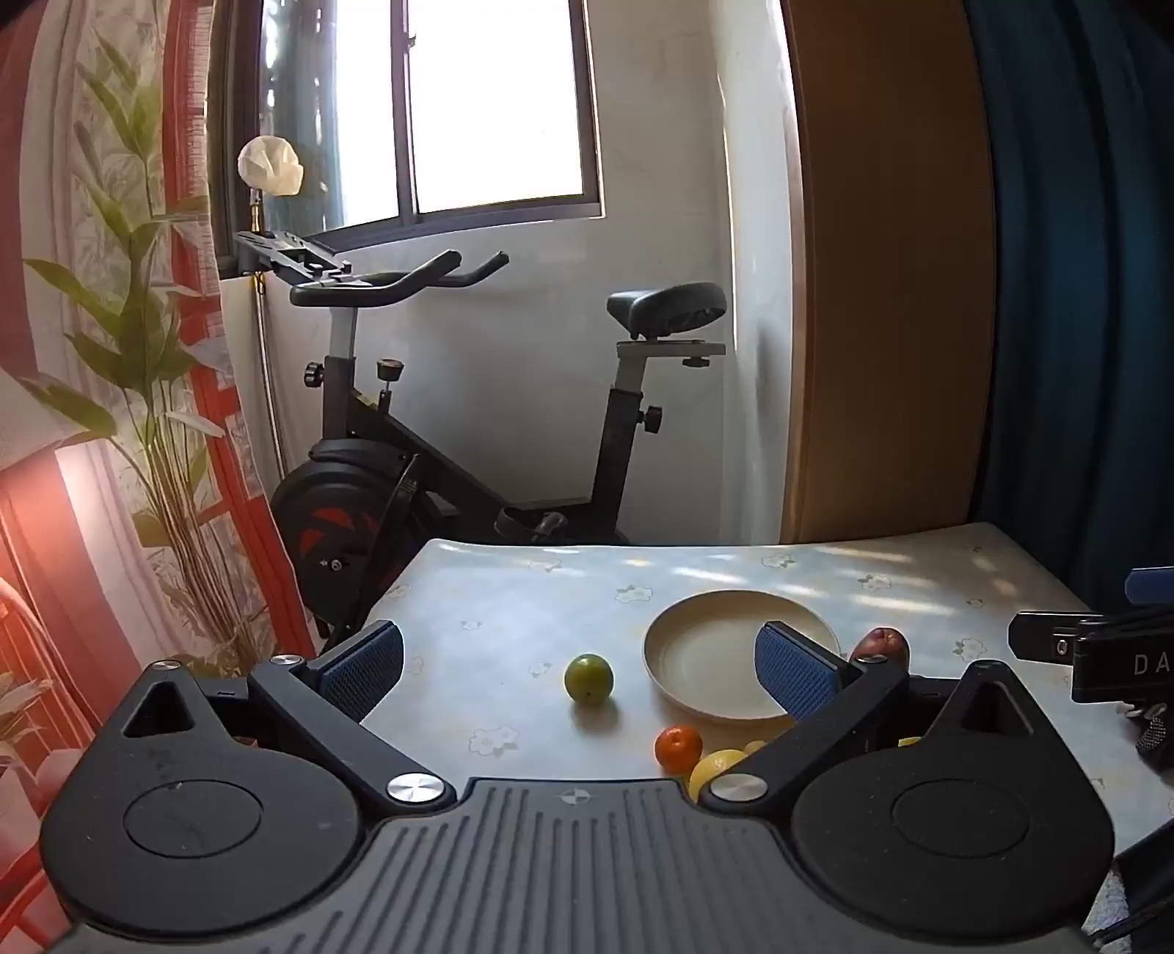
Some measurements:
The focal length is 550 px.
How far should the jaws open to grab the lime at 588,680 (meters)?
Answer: About 0.044 m, judging by the image.
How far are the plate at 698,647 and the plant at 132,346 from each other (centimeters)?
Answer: About 80.0 cm apart.
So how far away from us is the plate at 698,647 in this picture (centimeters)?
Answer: 54.7 cm.
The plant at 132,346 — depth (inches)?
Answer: Looks like 20.8 in.
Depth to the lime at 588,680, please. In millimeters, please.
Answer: Around 477 mm.
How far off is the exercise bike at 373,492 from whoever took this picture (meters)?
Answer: Around 1.109 m.
